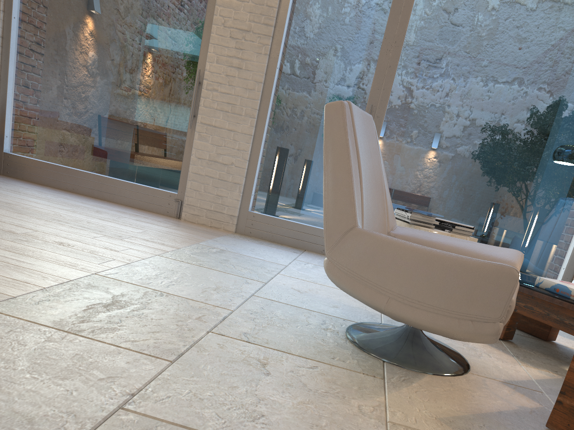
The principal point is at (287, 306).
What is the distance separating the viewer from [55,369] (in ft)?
4.45

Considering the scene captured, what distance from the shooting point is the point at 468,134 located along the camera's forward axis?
4144 mm

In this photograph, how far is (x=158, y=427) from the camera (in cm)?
119

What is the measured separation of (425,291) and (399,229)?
2.80 ft

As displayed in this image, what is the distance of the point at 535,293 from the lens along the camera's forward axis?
2.64 m

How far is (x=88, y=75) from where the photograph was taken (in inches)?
181

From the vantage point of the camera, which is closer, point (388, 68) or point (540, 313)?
point (540, 313)

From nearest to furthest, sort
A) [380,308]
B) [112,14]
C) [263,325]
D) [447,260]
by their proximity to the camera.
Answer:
[447,260]
[380,308]
[263,325]
[112,14]

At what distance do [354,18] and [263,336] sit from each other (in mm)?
3356

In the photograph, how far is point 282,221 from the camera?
453 cm

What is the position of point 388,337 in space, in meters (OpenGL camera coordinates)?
(0.45, -0.14, -2.19)

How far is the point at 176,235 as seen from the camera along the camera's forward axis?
380 cm

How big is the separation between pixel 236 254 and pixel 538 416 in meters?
2.34

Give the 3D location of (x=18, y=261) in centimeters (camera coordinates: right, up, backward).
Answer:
(-123, 20, -224)

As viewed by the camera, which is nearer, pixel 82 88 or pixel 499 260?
pixel 499 260

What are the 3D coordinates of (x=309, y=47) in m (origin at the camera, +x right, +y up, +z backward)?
(0.20, 2.22, -4.21)

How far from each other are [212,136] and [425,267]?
3271 millimetres

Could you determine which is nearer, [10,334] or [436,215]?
[10,334]

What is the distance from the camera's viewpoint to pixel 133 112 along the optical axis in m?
4.60

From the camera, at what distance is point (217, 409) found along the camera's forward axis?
1.34 meters

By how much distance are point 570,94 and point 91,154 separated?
4289 mm

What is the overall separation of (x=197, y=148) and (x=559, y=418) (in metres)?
3.78

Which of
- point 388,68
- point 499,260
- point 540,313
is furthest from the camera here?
point 388,68
